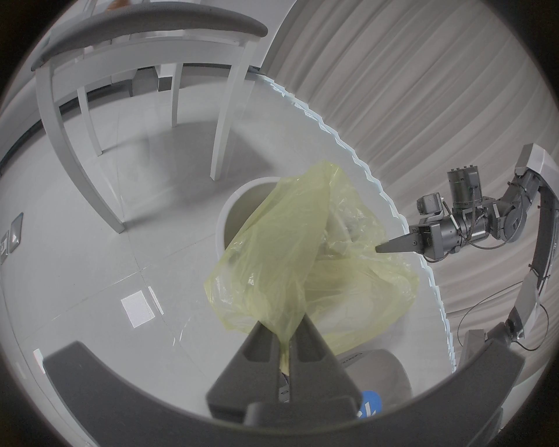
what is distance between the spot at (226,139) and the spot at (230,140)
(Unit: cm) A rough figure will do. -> 29
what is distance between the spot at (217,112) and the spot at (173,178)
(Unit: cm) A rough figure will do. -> 53
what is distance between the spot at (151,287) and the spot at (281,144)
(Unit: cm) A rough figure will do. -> 81
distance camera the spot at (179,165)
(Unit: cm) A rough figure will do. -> 44
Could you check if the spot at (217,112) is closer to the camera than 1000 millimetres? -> Yes
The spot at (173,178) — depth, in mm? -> 411
